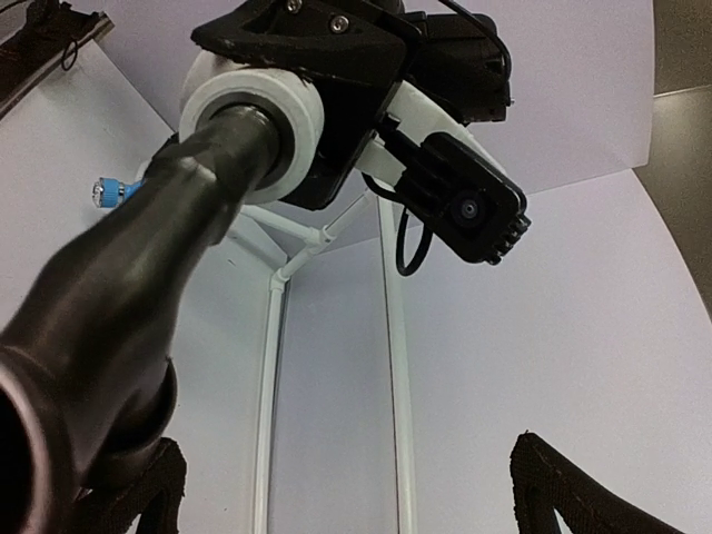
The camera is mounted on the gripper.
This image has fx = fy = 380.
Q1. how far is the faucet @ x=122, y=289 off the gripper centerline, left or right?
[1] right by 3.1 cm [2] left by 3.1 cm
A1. [2]

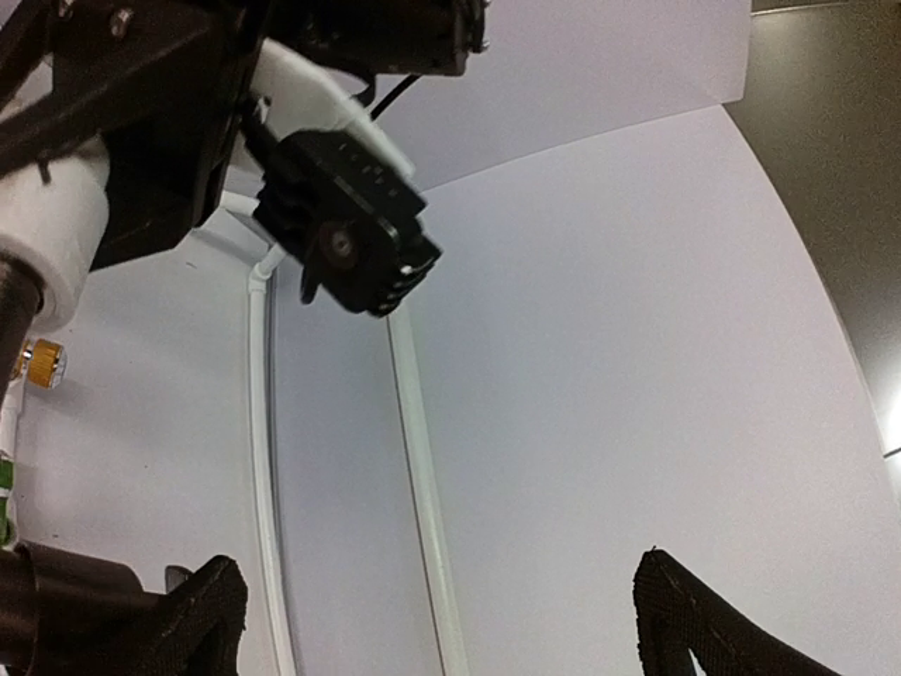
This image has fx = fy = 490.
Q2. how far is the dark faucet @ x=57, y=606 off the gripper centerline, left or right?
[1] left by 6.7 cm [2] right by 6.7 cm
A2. [1]

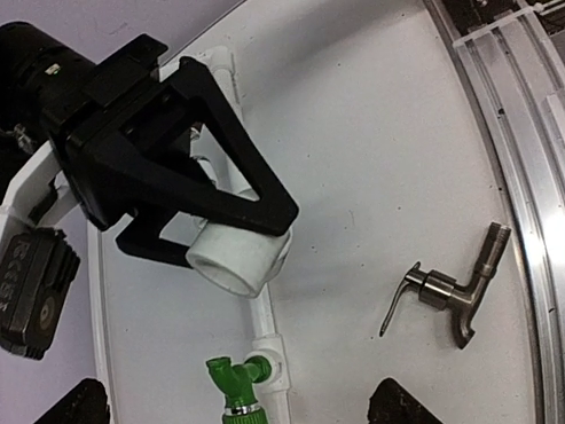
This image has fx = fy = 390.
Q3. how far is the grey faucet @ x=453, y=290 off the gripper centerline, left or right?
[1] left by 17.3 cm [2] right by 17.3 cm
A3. [2]

